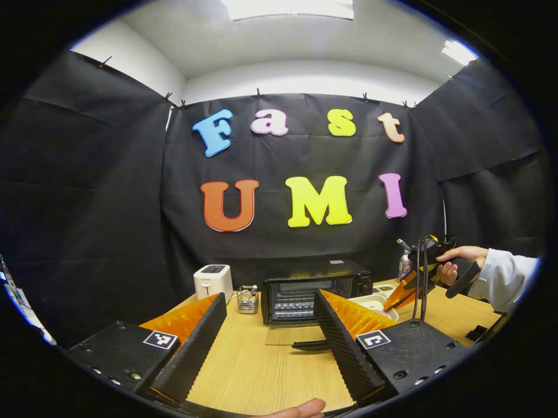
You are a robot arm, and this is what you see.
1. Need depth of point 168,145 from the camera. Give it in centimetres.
91.1 centimetres from the camera.
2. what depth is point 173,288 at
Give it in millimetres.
Maybe 844 millimetres.
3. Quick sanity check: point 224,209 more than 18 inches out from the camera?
yes
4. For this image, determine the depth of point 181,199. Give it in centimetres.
It's roughly 89.2 centimetres from the lens.
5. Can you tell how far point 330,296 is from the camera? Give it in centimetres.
It's roughly 12.8 centimetres from the lens.
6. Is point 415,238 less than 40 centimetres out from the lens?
no
